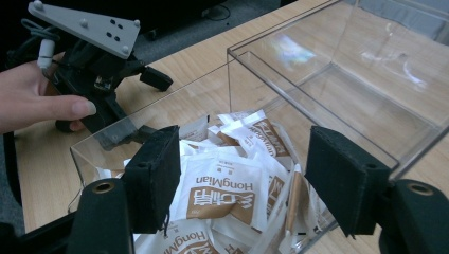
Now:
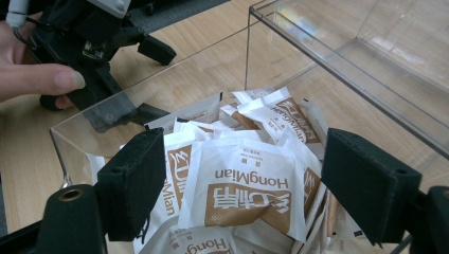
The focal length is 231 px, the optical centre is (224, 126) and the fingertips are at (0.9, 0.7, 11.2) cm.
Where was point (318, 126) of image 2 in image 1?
[286, 142]
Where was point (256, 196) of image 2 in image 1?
[227, 196]
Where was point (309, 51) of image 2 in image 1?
[273, 86]
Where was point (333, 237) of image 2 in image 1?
[293, 232]
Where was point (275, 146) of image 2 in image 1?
[246, 158]
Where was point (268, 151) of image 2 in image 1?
[240, 163]
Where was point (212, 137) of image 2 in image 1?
[197, 152]
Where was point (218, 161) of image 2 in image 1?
[199, 170]
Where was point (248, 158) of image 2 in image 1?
[222, 167]
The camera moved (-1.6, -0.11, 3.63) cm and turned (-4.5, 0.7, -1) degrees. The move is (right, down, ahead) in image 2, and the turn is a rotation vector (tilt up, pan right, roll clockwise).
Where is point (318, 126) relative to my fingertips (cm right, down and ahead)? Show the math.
Match in image 1: (286, 142)
Lens distortion: small
Corrected for the turn = (286, 142) rotated by (4.5, -0.7, 1) degrees = (283, 125)
Parallax in x = 283 − 318 = -35 px
Pixels from centre = 283 − 224 = 59 px
Depth = (focal length × move right − pixels from centre × move ahead) / parallax = (231 × (-1.6) − 59 × 3.63) / (-35) = (-369.6 − 214.17) / (-35) = -583.77 / (-35) = 16.7 cm
Right of the camera = (x − centre x) × depth / focal length = (318 − 224) × 16.7 / 231 = 6.8 cm
Down from the camera = (y − centre y) × depth / focal length = (126 − 126) × 16.7 / 231 = 0.0 cm
Offset = (right, down, depth) − fingertips = (6.8, 0.0, 16.7) − (0.9, 0.7, 11.2) = (5.9, -0.7, 5.5) cm
Would closing now pinch that exact spot? no
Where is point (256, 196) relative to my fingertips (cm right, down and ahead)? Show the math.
Match in image 1: (227, 196)
Lens distortion: small
Corrected for the turn = (227, 196) rotated by (4.5, -0.7, 1) degrees = (223, 177)
Parallax in x = 223 − 256 = -33 px
Pixels from centre = 223 − 224 = -1 px
Depth = (focal length × move right − pixels from centre × move ahead) / parallax = (231 × (-1.6) − (-1) × 3.63) / (-33) = (-369.6 − (-3.63)) / (-33) = -365.97 / (-33) = 11.1 cm
Right of the camera = (x − centre x) × depth / focal length = (256 − 224) × 11.1 / 231 = 1.5 cm
Down from the camera = (y − centre y) × depth / focal length = (196 − 126) × 11.1 / 231 = 3.4 cm
Offset = (right, down, depth) − fingertips = (1.5, 3.4, 11.1) − (0.9, 0.7, 11.2) = (0.6, 2.7, -0.1) cm
Would closing now pinch that exact spot? no
